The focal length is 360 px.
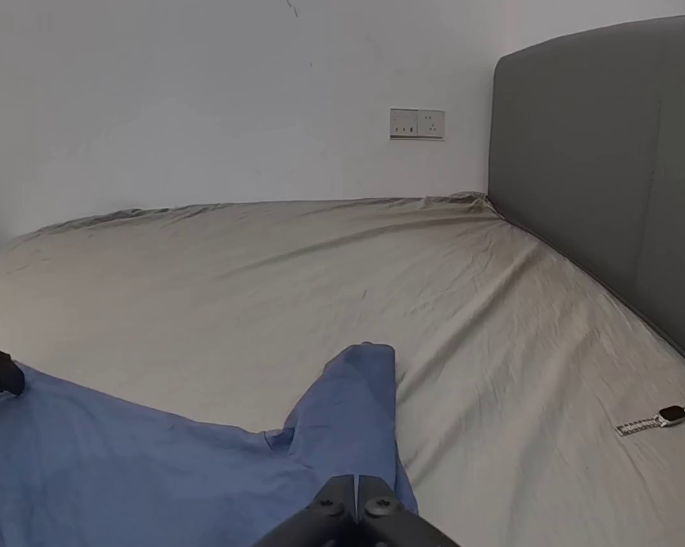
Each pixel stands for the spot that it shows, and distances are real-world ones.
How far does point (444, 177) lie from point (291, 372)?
990 mm

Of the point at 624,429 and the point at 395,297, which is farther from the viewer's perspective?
the point at 395,297

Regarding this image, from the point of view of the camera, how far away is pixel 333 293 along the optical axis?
55.7 centimetres

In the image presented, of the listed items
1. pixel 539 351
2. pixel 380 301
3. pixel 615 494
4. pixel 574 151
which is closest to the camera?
pixel 615 494

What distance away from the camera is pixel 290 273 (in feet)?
2.071

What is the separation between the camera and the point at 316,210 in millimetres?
1048

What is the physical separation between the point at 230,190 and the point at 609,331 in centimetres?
113.9

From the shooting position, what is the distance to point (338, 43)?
101.2cm

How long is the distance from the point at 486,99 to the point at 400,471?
3.866 ft

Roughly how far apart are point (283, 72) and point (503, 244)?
0.837 m

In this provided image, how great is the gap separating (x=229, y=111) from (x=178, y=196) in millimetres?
343

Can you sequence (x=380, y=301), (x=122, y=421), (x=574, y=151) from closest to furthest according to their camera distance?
(x=122, y=421), (x=380, y=301), (x=574, y=151)

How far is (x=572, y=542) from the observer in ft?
0.582

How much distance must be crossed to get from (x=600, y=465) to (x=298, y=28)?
1.263 meters

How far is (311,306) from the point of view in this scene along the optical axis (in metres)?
0.523

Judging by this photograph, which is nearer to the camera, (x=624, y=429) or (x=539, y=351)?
(x=624, y=429)

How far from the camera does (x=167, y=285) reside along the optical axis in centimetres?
61.5

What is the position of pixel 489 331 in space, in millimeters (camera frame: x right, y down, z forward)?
(192, 72, 444)

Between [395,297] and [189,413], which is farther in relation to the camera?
[395,297]

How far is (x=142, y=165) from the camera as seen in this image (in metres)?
1.142

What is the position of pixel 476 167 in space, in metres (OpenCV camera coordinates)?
(0.449, -0.373, 1.160)

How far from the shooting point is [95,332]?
1.545 ft

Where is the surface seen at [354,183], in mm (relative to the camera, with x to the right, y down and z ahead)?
(38, -299, 1190)
